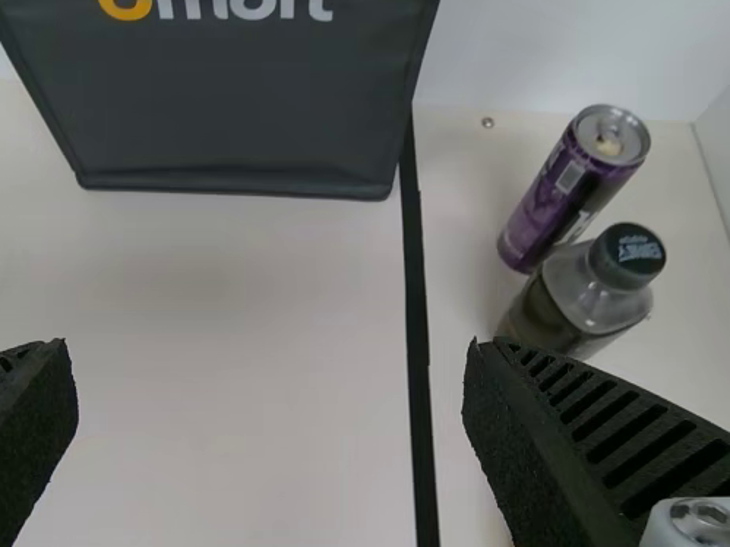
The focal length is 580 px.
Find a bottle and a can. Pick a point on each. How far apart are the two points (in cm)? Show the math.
Bottle: at (588, 293), depth ≈ 35.6 cm
Can: at (600, 149), depth ≈ 39.0 cm
Offset across the image ≈ 10.3 cm
Depth offset = 39.0 - 35.6 = 3.4 cm
Distance = sqrt(offset across the image^2 + depth offset^2) = sqrt(10.3^2 + 3.4^2) = 10.8 cm
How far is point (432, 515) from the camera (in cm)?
42.5
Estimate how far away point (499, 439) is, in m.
0.097
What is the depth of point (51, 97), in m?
0.431
